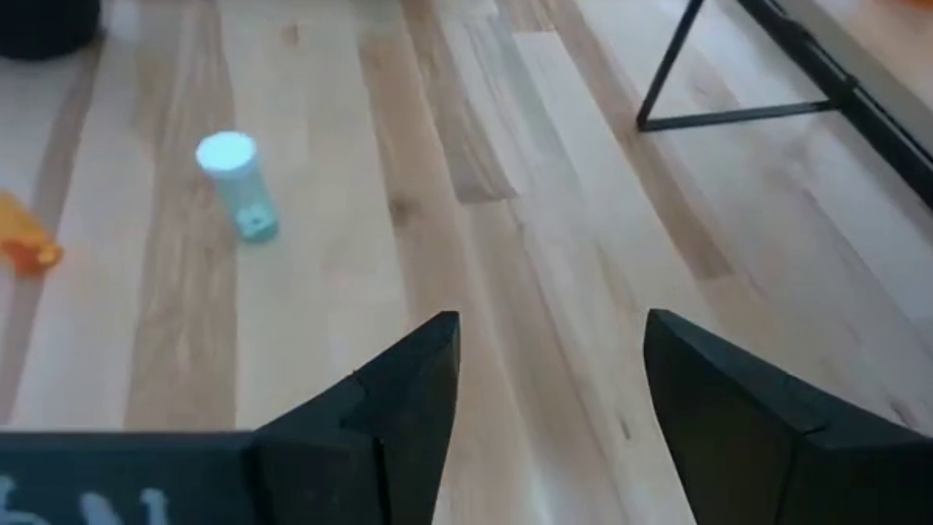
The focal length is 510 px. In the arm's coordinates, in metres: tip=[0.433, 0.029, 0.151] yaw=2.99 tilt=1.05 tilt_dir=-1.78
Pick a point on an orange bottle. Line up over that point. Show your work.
Orange bottle: at (33, 252)
Going straight down, the gripper lands at: (496, 501)
Error right in the image ~ -0.238 m
Error up in the image ~ 0.101 m
Image right, in the arm's axes = (cos(yaw), sin(yaw)) = (cos(2.99), sin(2.99)) = (-0.989, 0.151)
Image up, in the arm's axes = (-sin(yaw), cos(yaw)) = (-0.151, -0.989)
Move = error right * image right + error up * image up = -0.238 * (-0.989, 0.151) + 0.101 * (-0.151, -0.989) = (0.220, -0.136) m
Target = tip + move = (0.433, 0.029) + (0.220, -0.136) = (0.653, -0.107) m
Distance to move = sqrt(0.220**2 + (-0.136)**2) = 0.259 m
Lined up before moving (within 0.02 m)? 0.259 >= 0.02, so no
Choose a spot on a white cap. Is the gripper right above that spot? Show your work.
White cap: at (227, 149)
Going straight down, the gripper lands at: (496, 501)
Error right in the image ~ -0.140 m
Error up in the image ~ 0.136 m
Image right, in the arm's axes = (cos(yaw), sin(yaw)) = (cos(2.99), sin(2.99)) = (-0.989, 0.151)
Image up, in the arm's axes = (-sin(yaw), cos(yaw)) = (-0.151, -0.989)
Move = error right * image right + error up * image up = -0.140 * (-0.989, 0.151) + 0.136 * (-0.151, -0.989) = (0.118, -0.156) m
Target = tip + move = (0.433, 0.029) + (0.118, -0.156) = (0.551, -0.127) m
Distance to move = sqrt(0.118**2 + (-0.156)**2) = 0.196 m
Lined up (within 0.02 m)? 0.196 >= 0.02, so no
